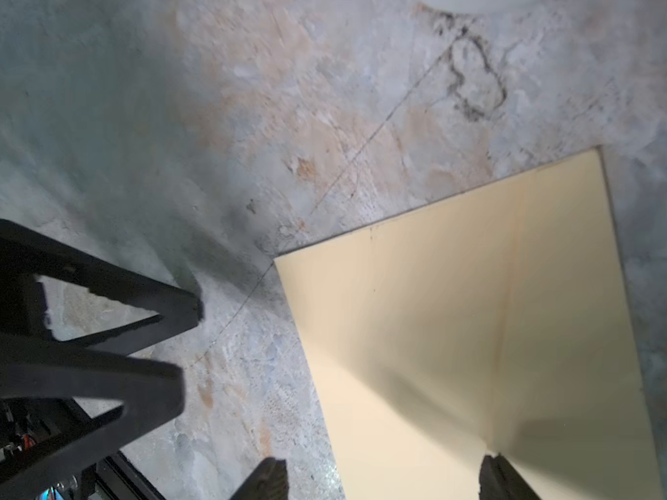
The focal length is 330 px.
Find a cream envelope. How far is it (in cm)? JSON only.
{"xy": [461, 311], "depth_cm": 10.0}
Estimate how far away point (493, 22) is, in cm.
8.0
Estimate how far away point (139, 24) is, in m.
0.123
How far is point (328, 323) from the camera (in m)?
0.120
